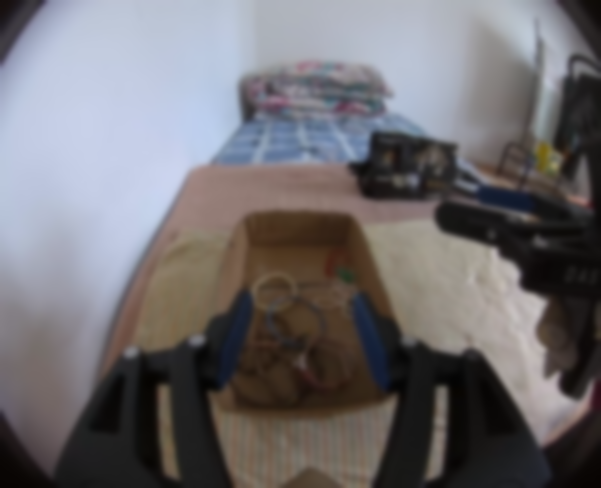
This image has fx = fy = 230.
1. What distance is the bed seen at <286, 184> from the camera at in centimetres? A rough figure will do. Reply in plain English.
The estimated depth of the bed seen at <286, 184> from the camera is 53cm.
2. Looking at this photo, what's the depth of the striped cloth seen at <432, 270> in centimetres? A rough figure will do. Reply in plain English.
The estimated depth of the striped cloth seen at <432, 270> from the camera is 33cm.
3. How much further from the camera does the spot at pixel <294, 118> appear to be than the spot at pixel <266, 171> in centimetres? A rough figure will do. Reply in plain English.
The distance from the camera to the spot at pixel <294, 118> exceeds that to the spot at pixel <266, 171> by 49cm.
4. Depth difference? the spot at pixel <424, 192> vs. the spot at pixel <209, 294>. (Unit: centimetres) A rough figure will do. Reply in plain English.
Measured from the camera, the spot at pixel <424, 192> sits behind the spot at pixel <209, 294> by 19cm.
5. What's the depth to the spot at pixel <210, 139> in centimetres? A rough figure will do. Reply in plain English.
Relative to the camera, the spot at pixel <210, 139> sits at a depth of 67cm.
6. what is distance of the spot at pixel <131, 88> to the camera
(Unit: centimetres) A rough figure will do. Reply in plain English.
In camera coordinates, the spot at pixel <131, 88> has a depth of 26cm.
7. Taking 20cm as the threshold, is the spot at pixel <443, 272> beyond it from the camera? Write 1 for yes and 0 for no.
1
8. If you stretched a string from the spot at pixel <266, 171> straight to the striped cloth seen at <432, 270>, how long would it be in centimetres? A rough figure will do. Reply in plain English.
The segment joining the spot at pixel <266, 171> and the striped cloth seen at <432, 270> has a length of 44cm.
